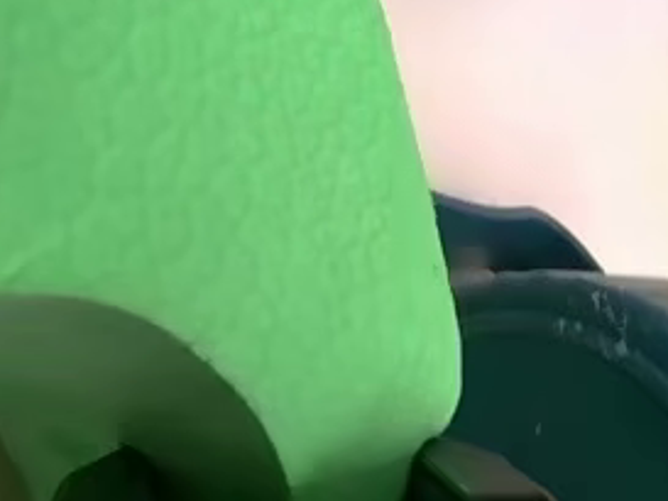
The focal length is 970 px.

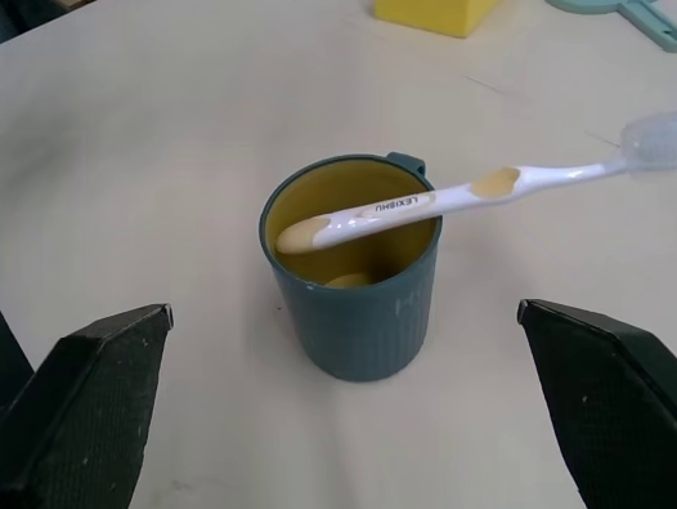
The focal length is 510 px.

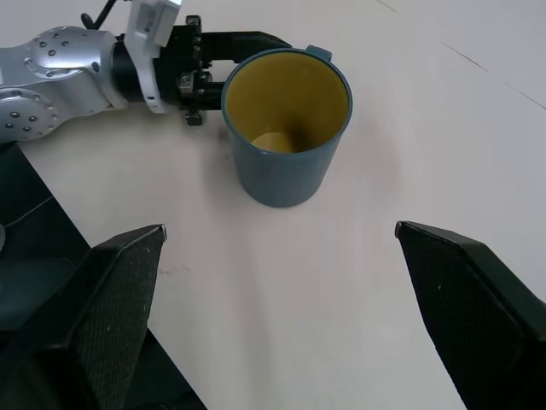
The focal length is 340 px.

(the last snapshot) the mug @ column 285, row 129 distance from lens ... 27.9 centimetres.
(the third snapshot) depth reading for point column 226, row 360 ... 22.4 centimetres.
